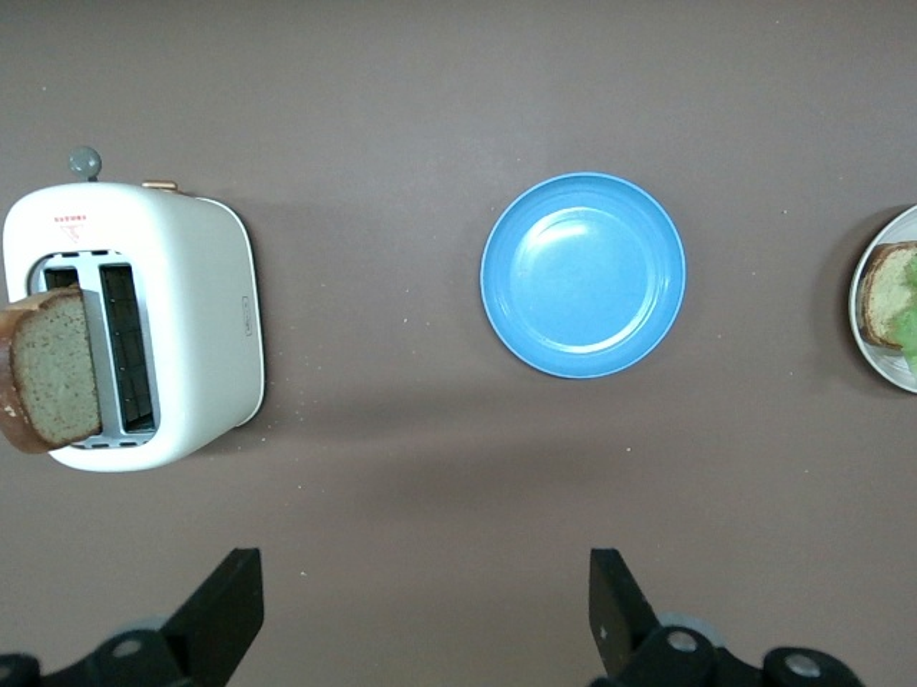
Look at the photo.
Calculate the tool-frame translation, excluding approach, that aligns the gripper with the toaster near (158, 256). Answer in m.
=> 0.216 metres left, 0.109 metres up
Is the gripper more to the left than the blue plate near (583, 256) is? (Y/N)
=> Y
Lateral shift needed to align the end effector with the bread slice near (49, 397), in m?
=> 0.272 metres left
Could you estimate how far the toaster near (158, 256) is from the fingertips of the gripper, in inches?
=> 13.8 inches
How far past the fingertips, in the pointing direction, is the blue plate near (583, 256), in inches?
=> 15.8 inches
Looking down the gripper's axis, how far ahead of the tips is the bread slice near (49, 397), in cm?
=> 21.1 centimetres
